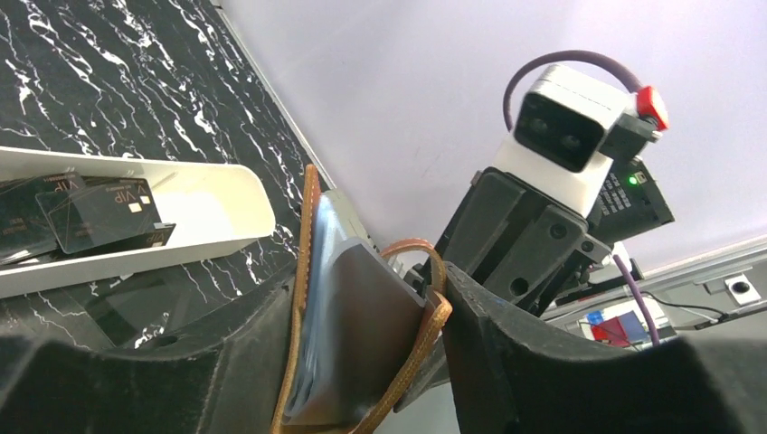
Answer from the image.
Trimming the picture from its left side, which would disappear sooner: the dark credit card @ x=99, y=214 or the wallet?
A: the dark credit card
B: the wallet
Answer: A
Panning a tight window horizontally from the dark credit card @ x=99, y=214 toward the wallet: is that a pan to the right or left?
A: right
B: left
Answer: A
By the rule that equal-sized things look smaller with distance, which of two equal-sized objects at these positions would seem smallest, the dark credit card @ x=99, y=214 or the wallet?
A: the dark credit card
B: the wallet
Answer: A
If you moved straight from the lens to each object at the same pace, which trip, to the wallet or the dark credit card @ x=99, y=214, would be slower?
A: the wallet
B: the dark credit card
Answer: B
